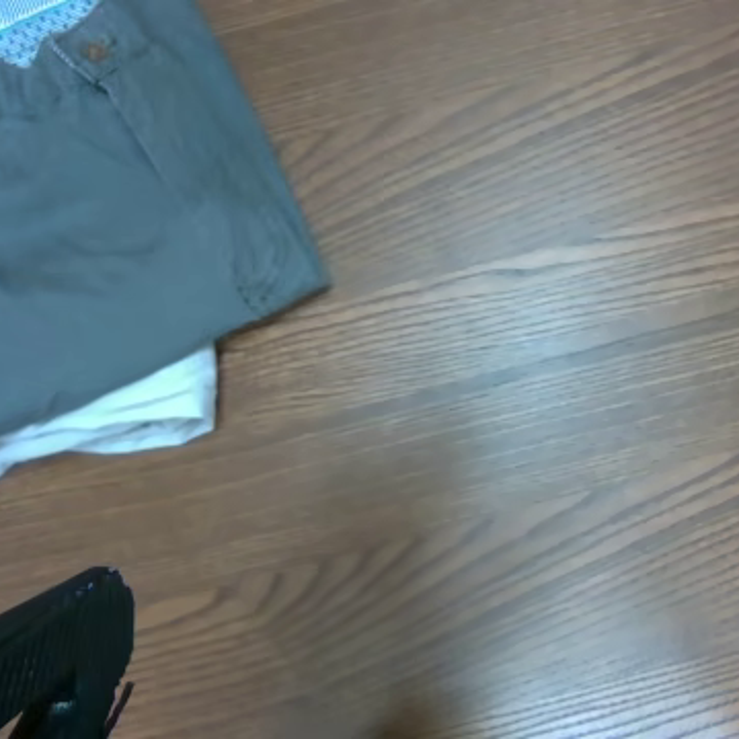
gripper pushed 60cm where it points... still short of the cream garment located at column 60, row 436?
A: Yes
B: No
B

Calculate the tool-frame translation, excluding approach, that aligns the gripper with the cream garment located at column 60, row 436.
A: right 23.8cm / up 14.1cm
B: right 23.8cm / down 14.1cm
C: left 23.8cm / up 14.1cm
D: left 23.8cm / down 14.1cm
D

